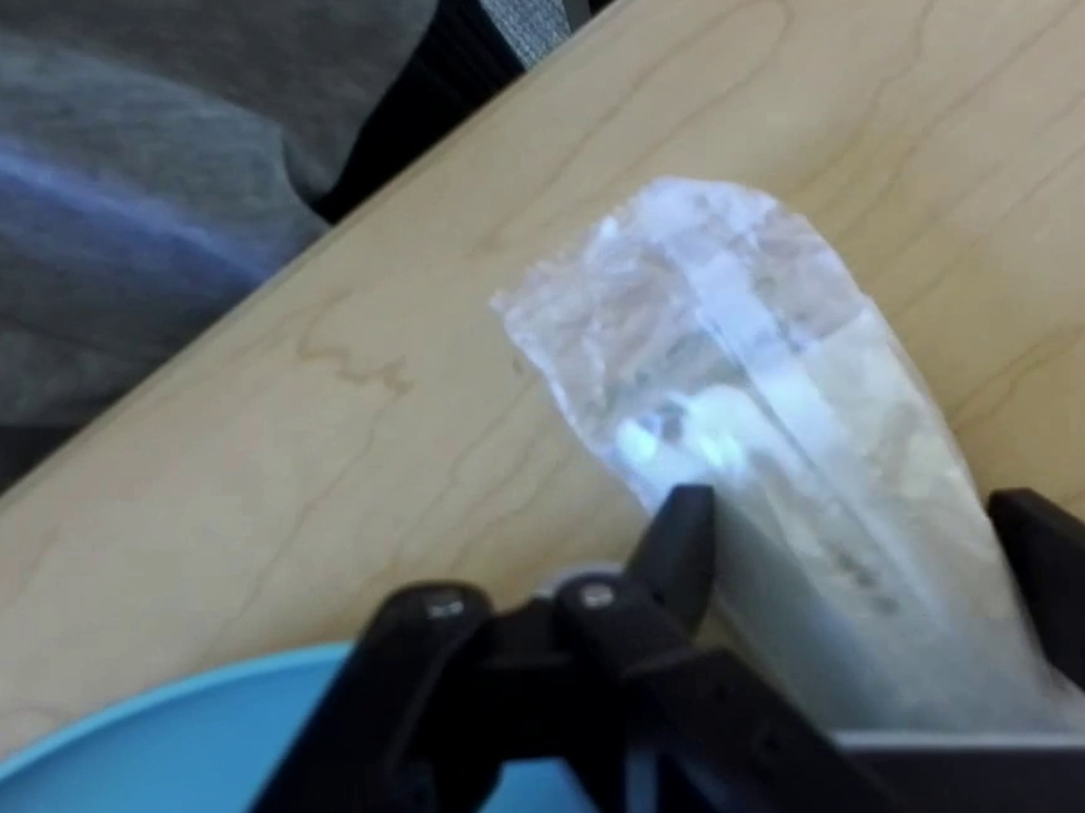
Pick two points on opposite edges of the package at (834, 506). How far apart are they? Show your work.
Real size ≈ 4.6 cm
Edges: (725, 583), (947, 427)
Size in the image = sqrt((947 - 725)^2 + (583 - 427)^2) = 271 px
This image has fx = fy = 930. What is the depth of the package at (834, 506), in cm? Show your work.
Distance = focal length * real size / size in the image = 930 * 4.6 / 271 = 15.8 cm
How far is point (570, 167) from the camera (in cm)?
17.7
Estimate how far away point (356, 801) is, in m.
0.09
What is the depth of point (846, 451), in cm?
15.2
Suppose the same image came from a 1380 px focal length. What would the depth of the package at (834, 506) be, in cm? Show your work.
Distance = focal length * real size / size in the image = 1380 * 4.6 / 271 = 23.4 cm
